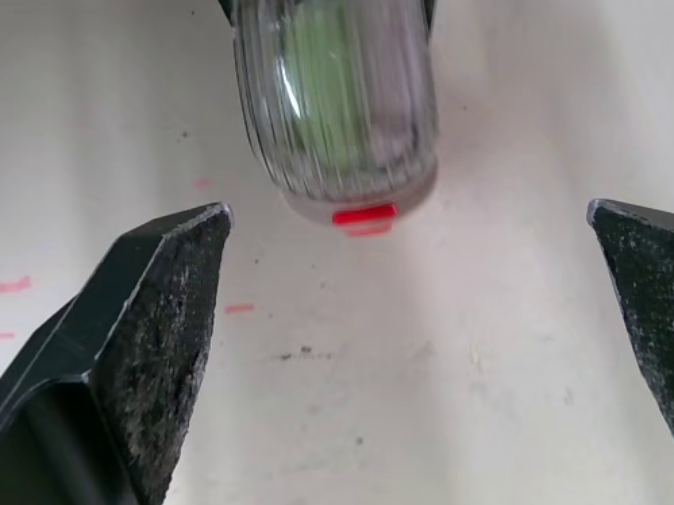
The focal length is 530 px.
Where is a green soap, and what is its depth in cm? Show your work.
Position in the image: (324, 97)
Edges: (286, 89), (356, 79)
Apparent span = √((356 - 286)² + (89 - 79)²) = 71 px
Actual span ≈ 1.6 cm
Distance from the camera = focal length · actual span / apparent span = 530 · 1.6 / 71 = 11.9 cm
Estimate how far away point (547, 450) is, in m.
0.188
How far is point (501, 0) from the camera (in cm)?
22.0
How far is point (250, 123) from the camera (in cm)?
12.6
